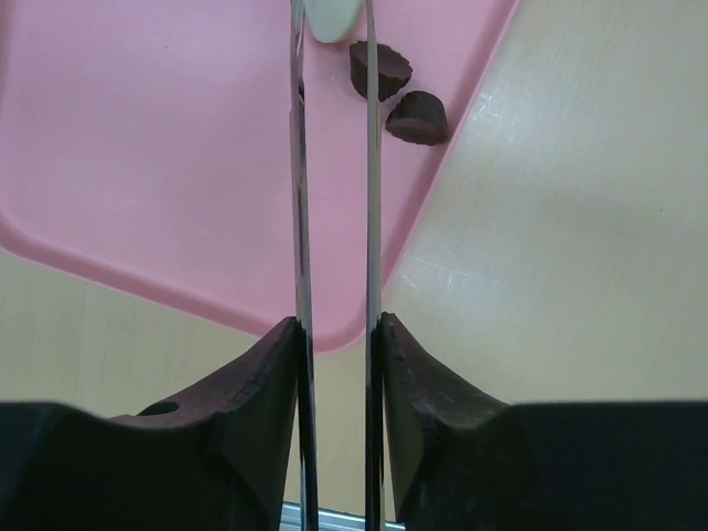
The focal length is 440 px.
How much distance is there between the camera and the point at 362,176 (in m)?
0.23

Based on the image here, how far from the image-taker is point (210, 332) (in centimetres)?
26.0

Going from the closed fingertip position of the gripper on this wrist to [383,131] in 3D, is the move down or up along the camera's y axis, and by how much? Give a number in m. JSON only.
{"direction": "up", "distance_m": 0.090}

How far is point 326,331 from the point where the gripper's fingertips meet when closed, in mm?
113

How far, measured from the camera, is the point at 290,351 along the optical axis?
0.11 meters

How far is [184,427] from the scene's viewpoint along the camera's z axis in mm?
49

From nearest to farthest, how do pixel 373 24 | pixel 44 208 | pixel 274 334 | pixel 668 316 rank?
pixel 274 334 < pixel 373 24 < pixel 44 208 < pixel 668 316

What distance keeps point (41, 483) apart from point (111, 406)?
28.8cm

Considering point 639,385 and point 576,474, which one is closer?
point 576,474

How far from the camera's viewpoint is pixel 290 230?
239 mm

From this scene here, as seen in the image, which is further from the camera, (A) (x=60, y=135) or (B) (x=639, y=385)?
(B) (x=639, y=385)

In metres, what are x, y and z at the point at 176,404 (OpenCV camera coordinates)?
(-0.031, 0.024, 0.076)

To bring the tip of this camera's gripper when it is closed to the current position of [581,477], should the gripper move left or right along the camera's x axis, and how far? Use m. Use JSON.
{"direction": "right", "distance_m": 0.021}

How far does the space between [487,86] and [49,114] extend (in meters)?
0.22

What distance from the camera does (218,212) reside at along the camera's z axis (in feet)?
0.77

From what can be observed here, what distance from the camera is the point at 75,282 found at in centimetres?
24.6

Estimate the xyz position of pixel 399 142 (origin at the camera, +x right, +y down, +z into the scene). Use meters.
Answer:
(0.023, -0.065, 0.225)

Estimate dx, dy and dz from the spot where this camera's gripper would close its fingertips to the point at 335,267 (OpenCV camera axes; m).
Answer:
(-0.006, -0.020, 0.097)

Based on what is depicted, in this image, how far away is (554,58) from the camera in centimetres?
21.6

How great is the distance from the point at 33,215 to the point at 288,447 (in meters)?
0.21

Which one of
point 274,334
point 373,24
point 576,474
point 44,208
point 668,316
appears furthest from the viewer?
point 668,316

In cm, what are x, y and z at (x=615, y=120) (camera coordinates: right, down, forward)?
(13.6, -7.8, 22.7)

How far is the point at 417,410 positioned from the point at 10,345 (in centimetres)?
28.8

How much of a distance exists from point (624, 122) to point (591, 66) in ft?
0.11

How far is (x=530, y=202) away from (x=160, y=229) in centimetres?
20.2

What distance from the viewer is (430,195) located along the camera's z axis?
22.9 cm

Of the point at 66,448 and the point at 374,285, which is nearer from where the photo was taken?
the point at 66,448
